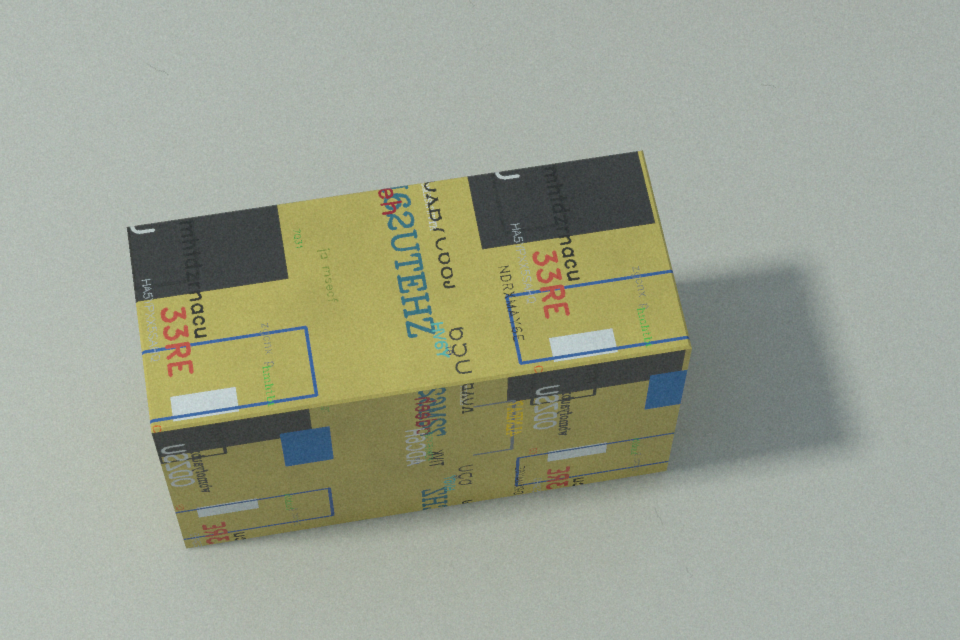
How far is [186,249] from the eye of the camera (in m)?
0.649

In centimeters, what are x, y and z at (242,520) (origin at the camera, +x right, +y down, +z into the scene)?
(-7.4, 6.3, 69.0)

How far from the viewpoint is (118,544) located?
70.3 centimetres

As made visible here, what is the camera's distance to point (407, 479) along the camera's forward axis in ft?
2.245

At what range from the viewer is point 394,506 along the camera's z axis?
70.2 cm

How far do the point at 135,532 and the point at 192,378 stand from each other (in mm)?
95

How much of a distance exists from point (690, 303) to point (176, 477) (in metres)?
0.192

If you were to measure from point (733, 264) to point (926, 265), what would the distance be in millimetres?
66

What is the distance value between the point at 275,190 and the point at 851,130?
7.98 inches

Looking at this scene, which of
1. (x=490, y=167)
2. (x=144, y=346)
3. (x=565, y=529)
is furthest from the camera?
(x=490, y=167)

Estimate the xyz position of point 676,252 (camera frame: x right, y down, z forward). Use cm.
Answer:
(6.7, -2.3, 75.4)

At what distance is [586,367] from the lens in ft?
2.085

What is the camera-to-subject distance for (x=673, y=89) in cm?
78.4

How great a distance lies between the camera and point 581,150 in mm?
772

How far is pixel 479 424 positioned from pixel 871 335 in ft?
0.515

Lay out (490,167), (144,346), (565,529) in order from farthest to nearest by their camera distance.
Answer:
(490,167) → (565,529) → (144,346)

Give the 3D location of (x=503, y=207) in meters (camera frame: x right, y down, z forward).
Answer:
(0.007, -0.033, 0.657)

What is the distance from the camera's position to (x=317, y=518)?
0.699 meters

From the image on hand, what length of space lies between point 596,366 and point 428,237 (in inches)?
2.50

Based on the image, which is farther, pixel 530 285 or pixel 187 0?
pixel 187 0

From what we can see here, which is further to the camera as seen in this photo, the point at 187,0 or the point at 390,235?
the point at 187,0

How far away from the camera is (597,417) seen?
2.192 ft

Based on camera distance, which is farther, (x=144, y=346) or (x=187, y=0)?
(x=187, y=0)
